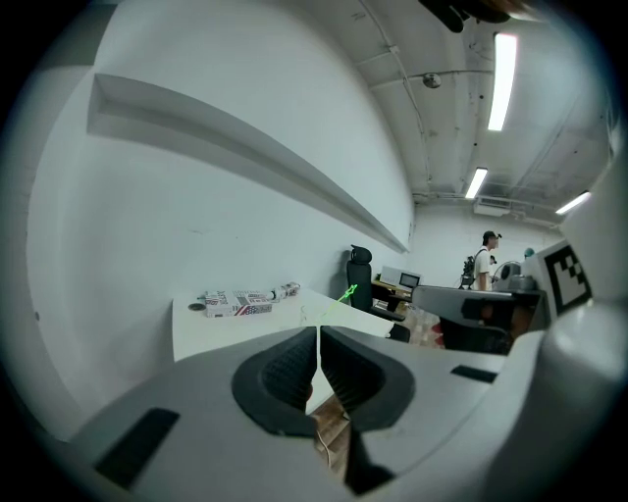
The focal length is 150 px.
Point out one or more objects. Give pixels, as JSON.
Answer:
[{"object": "person", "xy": [482, 263]}]

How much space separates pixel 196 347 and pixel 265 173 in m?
0.811

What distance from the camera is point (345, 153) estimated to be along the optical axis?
98.1 cm

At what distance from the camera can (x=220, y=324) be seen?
0.423 meters

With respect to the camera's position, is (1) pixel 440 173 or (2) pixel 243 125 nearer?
(2) pixel 243 125

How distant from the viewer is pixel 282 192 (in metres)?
0.822

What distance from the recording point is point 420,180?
9.922ft

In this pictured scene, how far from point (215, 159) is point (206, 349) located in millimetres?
729

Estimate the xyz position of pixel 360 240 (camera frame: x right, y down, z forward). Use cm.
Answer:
(52.4, -11.8, 167.8)

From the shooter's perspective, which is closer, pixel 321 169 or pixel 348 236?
pixel 321 169

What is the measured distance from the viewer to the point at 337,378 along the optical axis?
0.081 m

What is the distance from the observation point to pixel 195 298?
524 mm

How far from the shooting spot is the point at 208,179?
20.62 inches

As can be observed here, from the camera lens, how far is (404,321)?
7.918 feet

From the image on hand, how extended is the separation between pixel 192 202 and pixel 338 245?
3.604 ft

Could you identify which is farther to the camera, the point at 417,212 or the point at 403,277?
the point at 417,212

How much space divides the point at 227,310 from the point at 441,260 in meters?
5.124

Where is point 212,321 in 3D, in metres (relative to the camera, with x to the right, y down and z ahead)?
(-0.356, 0.244, 0.422)
